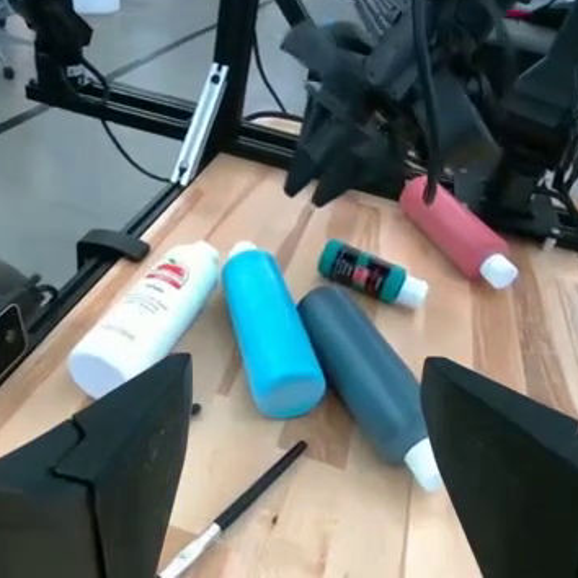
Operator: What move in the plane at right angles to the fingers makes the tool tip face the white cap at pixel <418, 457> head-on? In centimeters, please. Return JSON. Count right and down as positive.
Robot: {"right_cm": 8.6, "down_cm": 15.3}
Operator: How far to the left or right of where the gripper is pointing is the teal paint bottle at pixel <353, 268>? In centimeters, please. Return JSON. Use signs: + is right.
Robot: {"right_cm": 7.5}
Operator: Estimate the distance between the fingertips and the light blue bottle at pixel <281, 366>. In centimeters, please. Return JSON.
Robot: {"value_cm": 23.8}
